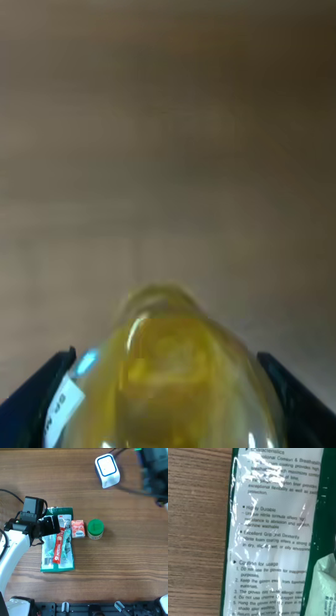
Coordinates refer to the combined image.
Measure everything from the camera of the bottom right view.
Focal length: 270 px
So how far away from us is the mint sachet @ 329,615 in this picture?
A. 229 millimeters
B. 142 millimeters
B.

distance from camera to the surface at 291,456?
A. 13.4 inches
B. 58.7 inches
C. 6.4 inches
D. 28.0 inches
C.

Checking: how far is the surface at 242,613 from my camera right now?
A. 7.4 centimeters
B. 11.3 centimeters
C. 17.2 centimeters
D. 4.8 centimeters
C.

